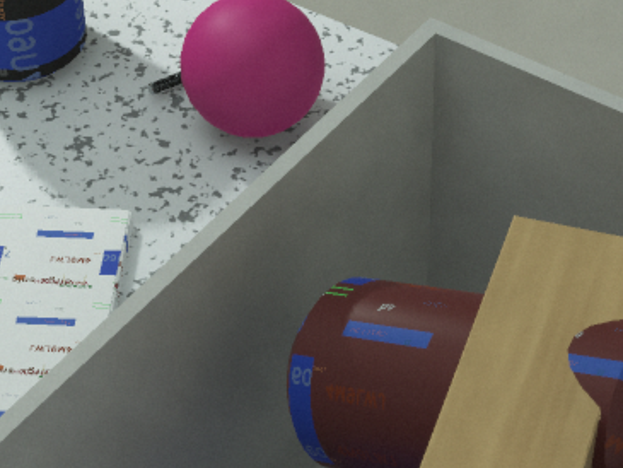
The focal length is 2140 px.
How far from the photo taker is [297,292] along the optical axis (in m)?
0.778

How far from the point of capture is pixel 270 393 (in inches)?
31.21

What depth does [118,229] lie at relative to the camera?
94.8cm

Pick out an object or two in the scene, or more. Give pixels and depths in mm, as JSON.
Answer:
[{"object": "block", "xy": [516, 458], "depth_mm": 624}, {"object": "ball", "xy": [251, 64], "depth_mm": 958}]

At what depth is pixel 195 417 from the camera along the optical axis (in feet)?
2.458

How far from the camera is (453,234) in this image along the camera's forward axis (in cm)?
84.8
